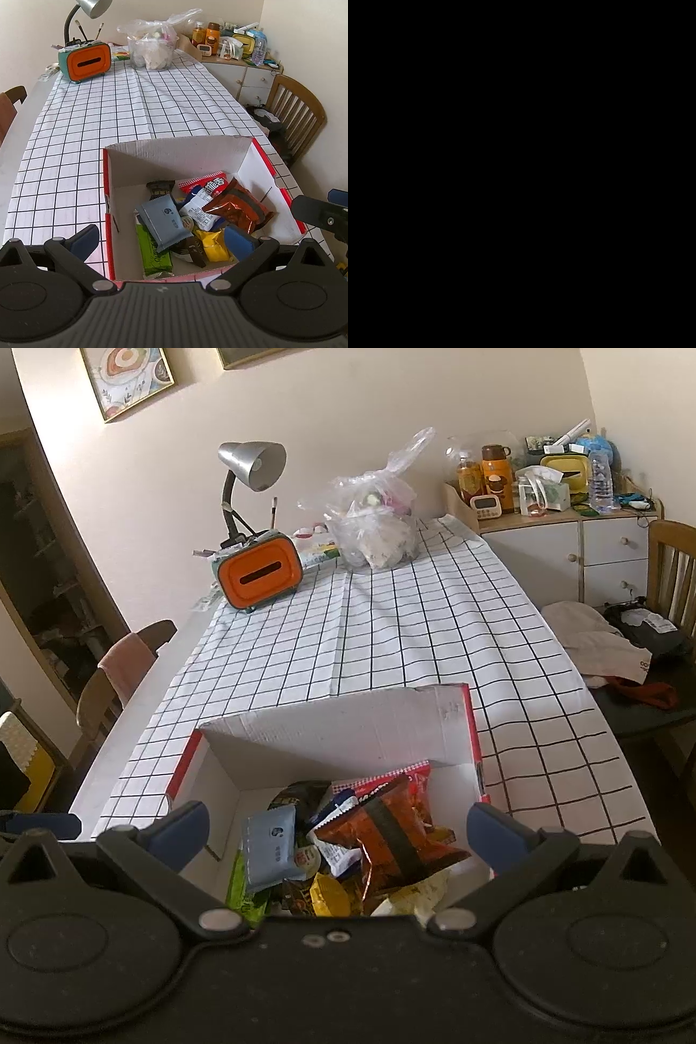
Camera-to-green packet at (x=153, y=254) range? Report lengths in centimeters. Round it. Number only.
29
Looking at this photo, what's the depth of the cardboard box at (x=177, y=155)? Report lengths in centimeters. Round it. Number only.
37
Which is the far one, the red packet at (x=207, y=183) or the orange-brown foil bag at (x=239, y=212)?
red packet
